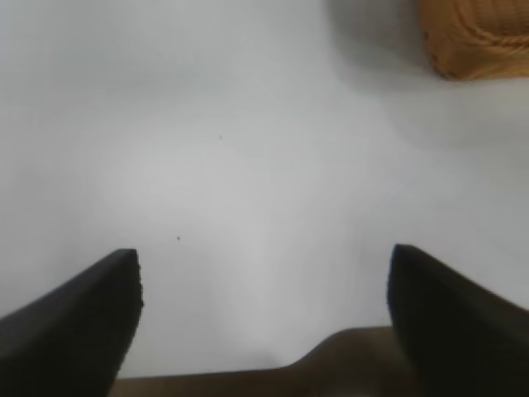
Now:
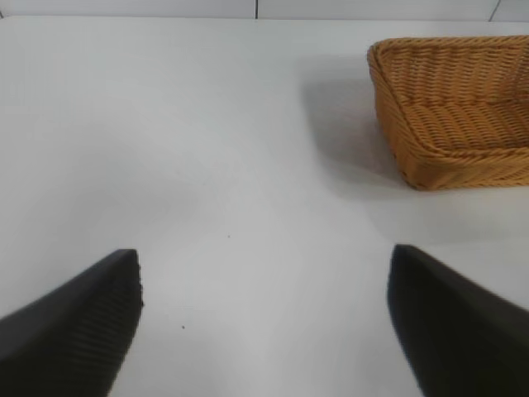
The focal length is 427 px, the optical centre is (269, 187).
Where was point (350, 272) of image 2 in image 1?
[361, 178]
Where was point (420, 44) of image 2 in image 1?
out of view
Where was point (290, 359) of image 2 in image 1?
[292, 272]
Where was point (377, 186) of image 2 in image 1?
[400, 73]
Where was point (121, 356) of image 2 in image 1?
on the gripper
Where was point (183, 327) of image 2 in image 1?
[178, 238]
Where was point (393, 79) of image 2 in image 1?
out of view
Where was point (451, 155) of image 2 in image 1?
[501, 42]
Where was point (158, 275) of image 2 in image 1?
[148, 180]
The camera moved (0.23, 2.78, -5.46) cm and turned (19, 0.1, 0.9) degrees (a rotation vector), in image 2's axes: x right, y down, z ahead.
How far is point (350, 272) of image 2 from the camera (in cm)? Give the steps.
In image 1: (361, 178)
Lens distortion: small
Corrected for the turn = (361, 178) rotated by (-19, -0.1, -0.9) degrees = (366, 322)
Disparity in y = 322 - 272 = 50 px
Pixels from centre = 322 - 187 = 135 px
Depth = (focal length · move down - pixels from centre · move ahead) / disparity = (427 · 2.78 - 135 · (-5.46)) / 50 = (1187.06 - (-737.1)) / 50 = 1924.16 / 50 = 38.5 cm
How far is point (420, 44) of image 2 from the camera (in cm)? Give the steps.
In image 1: out of view, so can't triangulate
Depth by eye ≈ 50.0 cm
